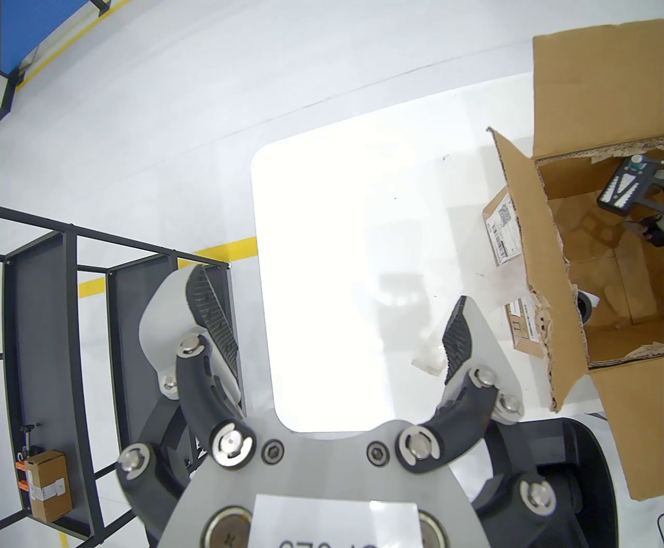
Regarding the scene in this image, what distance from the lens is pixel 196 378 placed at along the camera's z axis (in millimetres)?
80

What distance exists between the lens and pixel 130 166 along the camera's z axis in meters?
1.514

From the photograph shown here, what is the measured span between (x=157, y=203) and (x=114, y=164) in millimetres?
538

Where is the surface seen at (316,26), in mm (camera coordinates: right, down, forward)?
(-33, -1381, 1282)

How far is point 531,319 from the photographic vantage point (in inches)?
11.89

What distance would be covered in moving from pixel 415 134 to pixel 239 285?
1004 mm

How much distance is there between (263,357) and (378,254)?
881mm

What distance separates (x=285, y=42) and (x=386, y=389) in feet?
5.870

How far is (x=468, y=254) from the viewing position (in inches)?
16.45

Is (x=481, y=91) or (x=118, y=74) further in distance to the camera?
(x=118, y=74)

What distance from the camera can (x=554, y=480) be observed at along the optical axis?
0.618m

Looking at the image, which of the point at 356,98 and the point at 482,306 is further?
the point at 356,98

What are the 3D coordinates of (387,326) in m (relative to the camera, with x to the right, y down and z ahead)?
(0.116, 0.083, 0.438)

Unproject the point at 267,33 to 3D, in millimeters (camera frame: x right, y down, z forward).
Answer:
(-318, -1424, 1359)

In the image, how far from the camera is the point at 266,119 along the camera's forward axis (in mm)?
1289

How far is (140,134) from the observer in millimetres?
1524

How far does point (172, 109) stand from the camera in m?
1.473

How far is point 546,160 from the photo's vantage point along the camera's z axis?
10.22 inches

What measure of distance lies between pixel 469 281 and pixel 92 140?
248.5 centimetres

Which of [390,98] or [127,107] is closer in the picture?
[390,98]

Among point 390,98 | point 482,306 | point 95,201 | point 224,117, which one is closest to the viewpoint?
point 482,306

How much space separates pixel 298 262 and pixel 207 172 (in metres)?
1.168

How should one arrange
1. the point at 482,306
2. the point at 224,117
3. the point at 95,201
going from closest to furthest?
the point at 482,306
the point at 224,117
the point at 95,201
